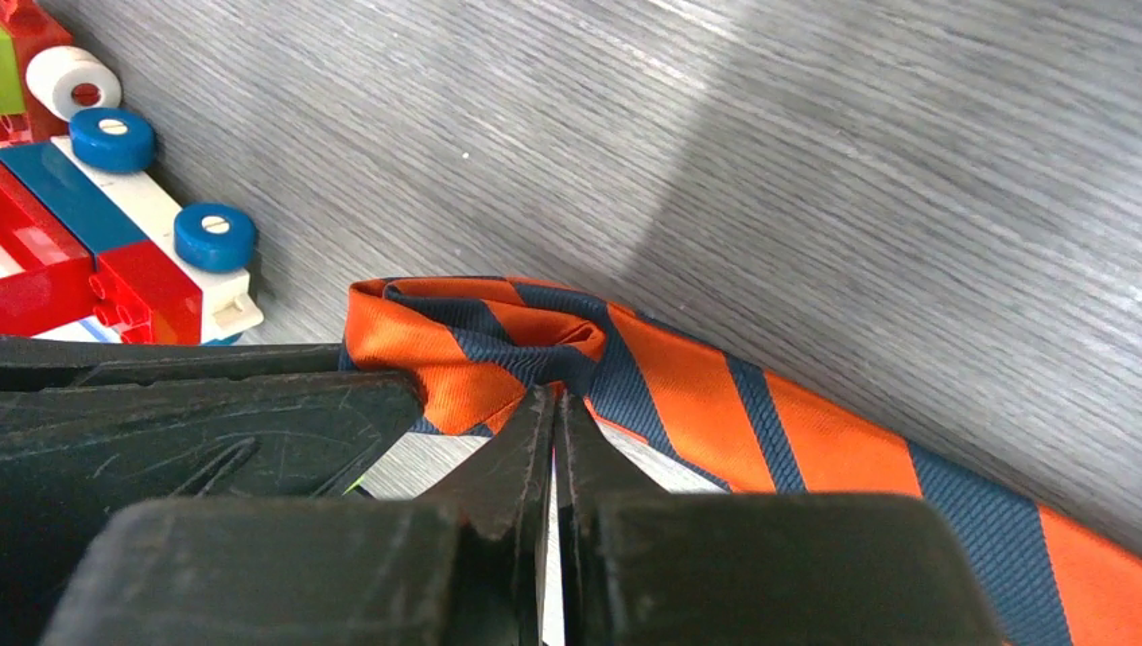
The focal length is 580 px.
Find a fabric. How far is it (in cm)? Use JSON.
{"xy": [489, 337], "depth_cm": 13.6}
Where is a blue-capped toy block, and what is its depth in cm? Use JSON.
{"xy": [41, 167], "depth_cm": 22.2}
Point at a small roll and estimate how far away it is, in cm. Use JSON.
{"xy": [65, 67], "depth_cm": 22.1}
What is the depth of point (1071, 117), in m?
0.095
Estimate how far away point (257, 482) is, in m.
0.122
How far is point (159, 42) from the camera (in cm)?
21.3
